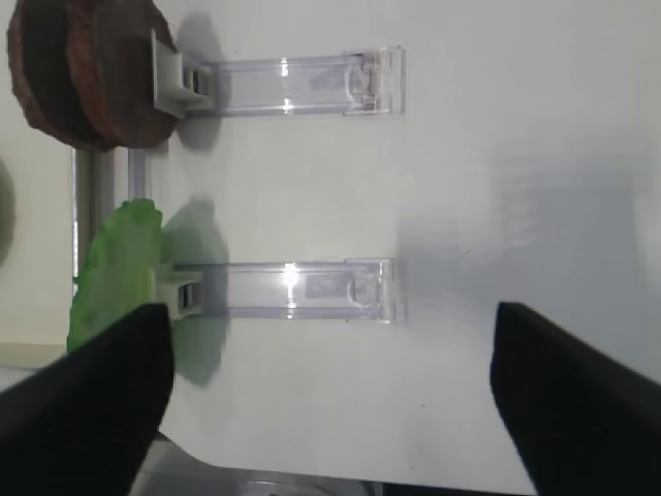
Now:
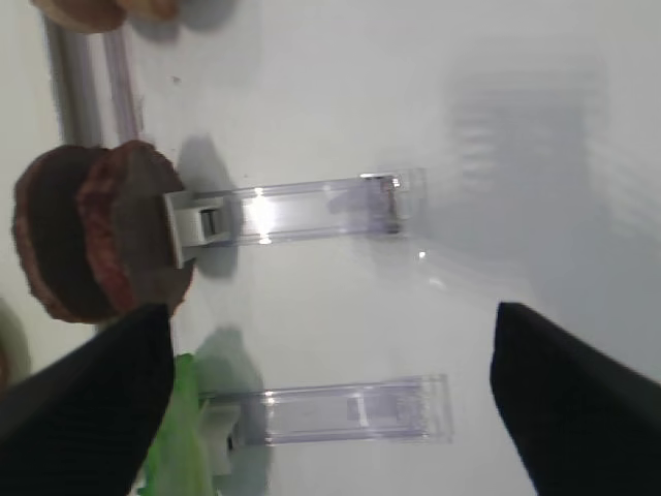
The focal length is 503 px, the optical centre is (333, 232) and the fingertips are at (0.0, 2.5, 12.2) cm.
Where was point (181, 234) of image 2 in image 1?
[160, 73]
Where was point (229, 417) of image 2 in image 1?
[190, 278]
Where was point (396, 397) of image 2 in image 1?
[355, 275]
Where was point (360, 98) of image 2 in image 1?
out of view
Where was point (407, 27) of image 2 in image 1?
out of view
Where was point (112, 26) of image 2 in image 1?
out of view
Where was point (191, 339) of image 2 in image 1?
[166, 207]
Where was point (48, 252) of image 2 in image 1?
[34, 54]
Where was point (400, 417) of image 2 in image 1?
[357, 298]
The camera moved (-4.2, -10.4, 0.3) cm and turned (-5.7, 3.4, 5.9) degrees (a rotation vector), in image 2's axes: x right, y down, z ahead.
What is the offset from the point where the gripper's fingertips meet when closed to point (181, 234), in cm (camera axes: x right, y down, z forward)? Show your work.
Same point in image 1: (160, 73)
Lens distortion: small
Without the rotation = (160, 73) rotated by (5.7, -3.4, -5.9) degrees = (100, 33)
Shift in y = 33 - 234 = -201 px
Pixels from centre = 33 - 232 = -199 px
Depth = (focal length * move down - pixels from centre * move ahead) / shift = (503 * (-10.4) - (-199) * 0.3) / (-201) = (-5231.2 - (-59.7)) / (-201) = -5171.5 / (-201) = 25.7 cm
Right of the camera = (x - centre x) * depth / focal length = (181 - 333) * 25.7 / 503 = -7.8 cm
Down from the camera = (y - centre y) * depth / focal length = (234 - 232) * 25.7 / 503 = 0.1 cm
From the fingertips = (right, down, depth) - fingertips = (-7.8, 0.1, 25.7) - (0.0, 2.5, 12.2) = (-7.8, -2.4, 13.5) cm
Between the fingers? no
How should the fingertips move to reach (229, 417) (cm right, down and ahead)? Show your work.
Same point in image 1: (190, 278)
Lens distortion: small
Without the rotation = (190, 278) rotated by (5.7, -3.4, -5.9) degrees = (161, 244)
Shift in y = 244 - 417 = -173 px
Pixels from centre = 244 - 232 = 12 px
Depth = (focal length * move down - pixels from centre * move ahead) / shift = (503 * (-10.4) - 12 * 0.3) / (-173) = (-5231.2 - 3.6) / (-173) = -5234.8 / (-173) = 30.3 cm
Right of the camera = (x - centre x) * depth / focal length = (229 - 333) * 30.3 / 503 = -6.3 cm
Down from the camera = (y - centre y) * depth / focal length = (417 - 232) * 30.3 / 503 = 11.1 cm
From the fingertips = (right, down, depth) - fingertips = (-6.3, 11.1, 30.3) - (0.0, 2.5, 12.2) = (-6.3, 8.6, 18.1) cm
Between the fingers? no
